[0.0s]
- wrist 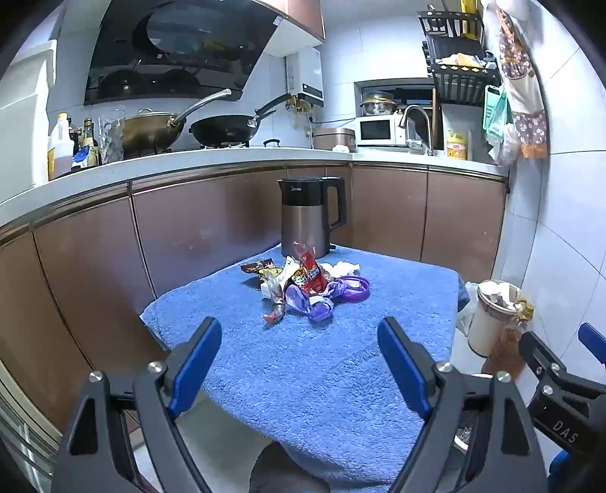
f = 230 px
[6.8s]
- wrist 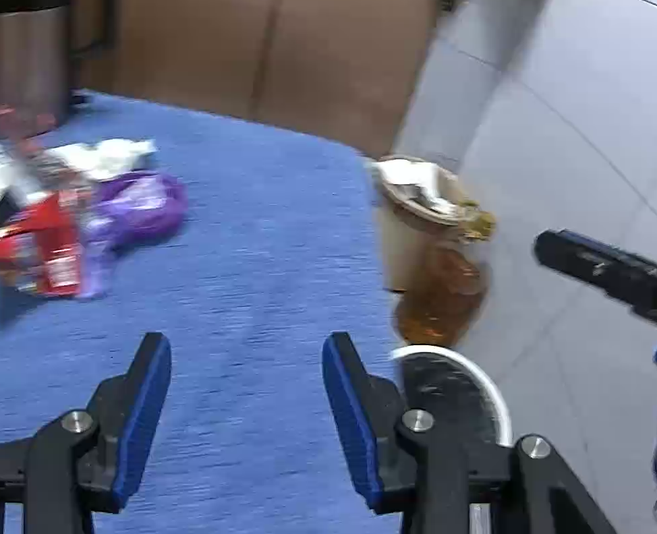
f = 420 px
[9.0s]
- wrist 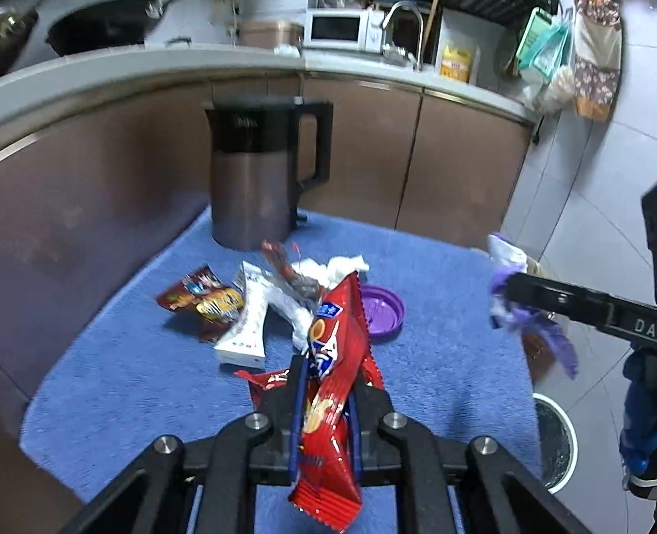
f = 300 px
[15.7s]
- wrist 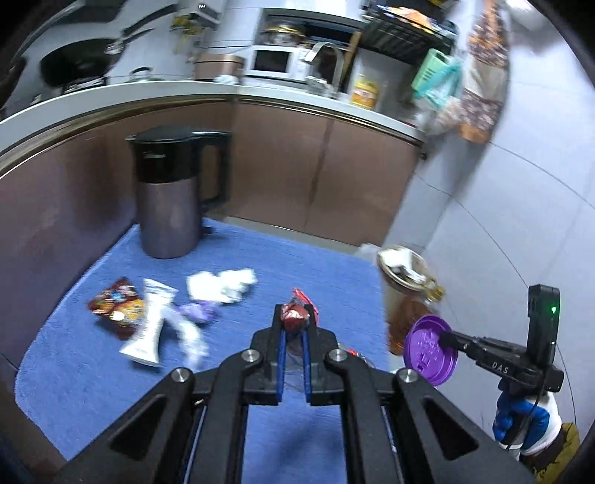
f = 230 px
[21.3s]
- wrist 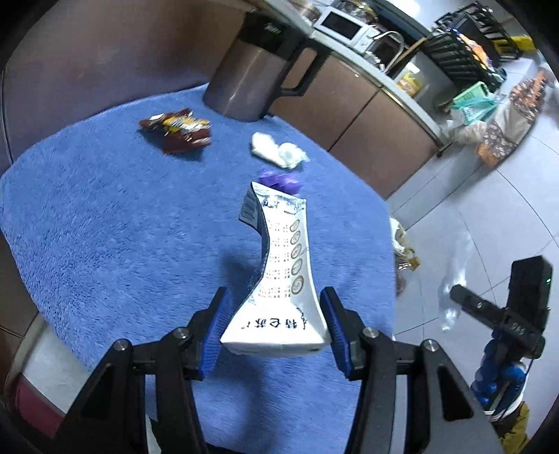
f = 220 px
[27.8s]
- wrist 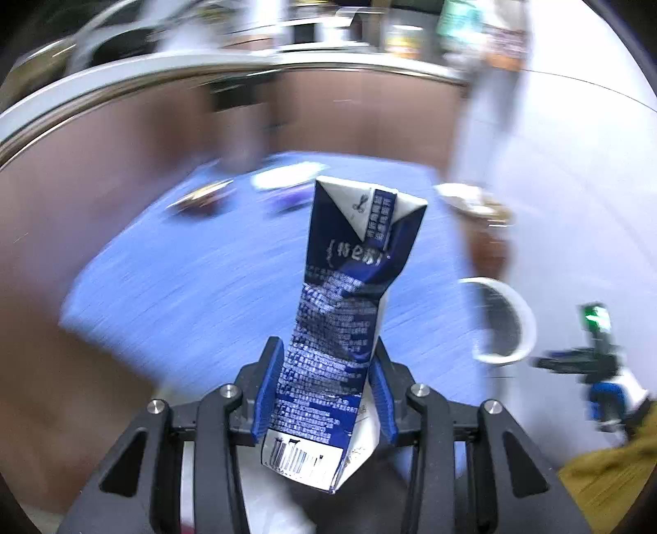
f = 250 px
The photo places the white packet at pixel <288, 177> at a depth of 56.1 centimetres.
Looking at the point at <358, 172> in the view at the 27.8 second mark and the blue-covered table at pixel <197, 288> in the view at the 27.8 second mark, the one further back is the point at <358, 172> in the view at the 27.8 second mark.
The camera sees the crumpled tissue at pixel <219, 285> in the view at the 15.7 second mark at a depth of 36.4 centimetres.
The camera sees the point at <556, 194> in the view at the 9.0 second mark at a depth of 80.5 centimetres.
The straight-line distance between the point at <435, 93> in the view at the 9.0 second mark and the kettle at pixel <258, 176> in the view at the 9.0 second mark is 83.4 centimetres.
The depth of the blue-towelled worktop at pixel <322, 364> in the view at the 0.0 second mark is 31.8 centimetres.
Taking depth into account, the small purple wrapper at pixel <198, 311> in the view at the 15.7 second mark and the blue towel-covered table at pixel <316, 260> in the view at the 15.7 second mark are 27.7 centimetres apart.
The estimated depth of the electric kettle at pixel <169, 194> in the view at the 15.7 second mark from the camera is 35.0 centimetres.
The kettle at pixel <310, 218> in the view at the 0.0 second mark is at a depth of 66.2 centimetres.
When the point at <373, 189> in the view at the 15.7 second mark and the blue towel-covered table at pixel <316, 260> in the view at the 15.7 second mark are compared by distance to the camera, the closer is the blue towel-covered table at pixel <316, 260> in the view at the 15.7 second mark.
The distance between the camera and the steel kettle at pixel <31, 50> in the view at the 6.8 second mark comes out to 33.0 centimetres.
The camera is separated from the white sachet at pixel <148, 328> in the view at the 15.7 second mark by 24.9 centimetres.
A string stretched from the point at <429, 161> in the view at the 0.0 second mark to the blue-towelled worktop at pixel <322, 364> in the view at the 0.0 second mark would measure 112.5 centimetres.
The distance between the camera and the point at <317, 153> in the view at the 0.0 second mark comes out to 95.4 centimetres.
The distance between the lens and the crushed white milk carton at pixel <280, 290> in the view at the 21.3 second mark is 11.2 centimetres.
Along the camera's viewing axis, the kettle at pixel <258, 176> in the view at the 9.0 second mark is 42.2 centimetres out.
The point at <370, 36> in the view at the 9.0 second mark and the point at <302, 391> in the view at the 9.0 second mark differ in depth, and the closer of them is the point at <302, 391> in the view at the 9.0 second mark.
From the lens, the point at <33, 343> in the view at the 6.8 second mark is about 22.9 centimetres away.
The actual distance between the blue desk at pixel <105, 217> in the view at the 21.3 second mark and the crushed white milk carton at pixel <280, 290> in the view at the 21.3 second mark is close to 18.9 centimetres.
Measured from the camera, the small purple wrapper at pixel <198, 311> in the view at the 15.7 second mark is 30.8 centimetres away.
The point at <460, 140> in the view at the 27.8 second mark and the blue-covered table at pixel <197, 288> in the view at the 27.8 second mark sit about 120.3 centimetres from each other.
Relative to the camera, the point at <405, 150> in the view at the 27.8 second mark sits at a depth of 109.9 centimetres.
